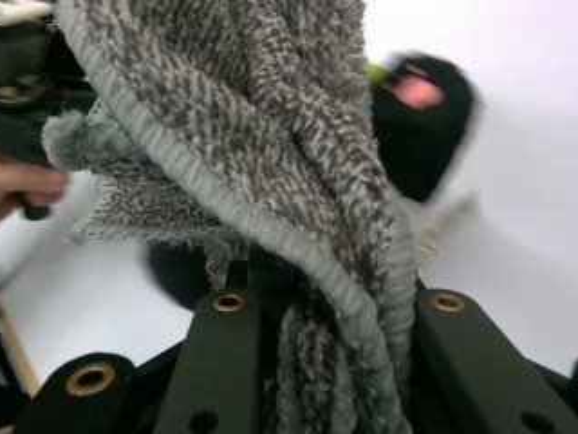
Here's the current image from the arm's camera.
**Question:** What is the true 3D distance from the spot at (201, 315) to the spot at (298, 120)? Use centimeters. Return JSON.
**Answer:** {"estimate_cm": 4.3}

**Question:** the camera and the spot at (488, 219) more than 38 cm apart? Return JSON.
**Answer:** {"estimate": false}

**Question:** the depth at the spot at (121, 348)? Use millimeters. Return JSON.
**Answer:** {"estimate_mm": 302}

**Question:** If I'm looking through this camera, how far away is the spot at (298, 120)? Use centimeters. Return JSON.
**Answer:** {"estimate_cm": 8.1}

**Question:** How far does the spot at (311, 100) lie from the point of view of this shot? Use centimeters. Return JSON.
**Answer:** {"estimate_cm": 8.1}

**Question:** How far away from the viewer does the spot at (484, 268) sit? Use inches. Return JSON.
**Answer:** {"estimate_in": 8.6}

